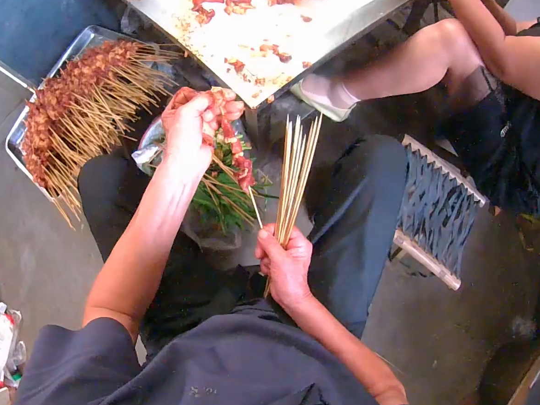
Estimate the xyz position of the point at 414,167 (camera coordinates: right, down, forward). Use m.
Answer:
(0.348, -0.080, 0.606)

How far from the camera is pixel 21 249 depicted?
0.804 metres

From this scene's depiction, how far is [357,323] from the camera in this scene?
428 mm

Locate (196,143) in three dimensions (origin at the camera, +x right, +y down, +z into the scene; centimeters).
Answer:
(-8.8, -7.2, 33.4)

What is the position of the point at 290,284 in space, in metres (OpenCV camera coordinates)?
(0.031, 0.111, 0.378)

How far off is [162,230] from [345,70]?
0.579 metres

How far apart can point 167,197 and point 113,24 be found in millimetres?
835

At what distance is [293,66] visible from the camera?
0.378m

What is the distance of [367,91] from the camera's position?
0.638m

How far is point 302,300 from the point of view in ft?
1.256

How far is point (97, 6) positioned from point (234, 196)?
0.817 meters

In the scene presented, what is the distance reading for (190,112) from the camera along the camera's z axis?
1.054ft

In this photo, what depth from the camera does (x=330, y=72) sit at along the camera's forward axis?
67.2 centimetres

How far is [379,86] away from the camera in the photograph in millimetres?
604

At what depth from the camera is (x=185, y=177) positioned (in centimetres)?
33.3
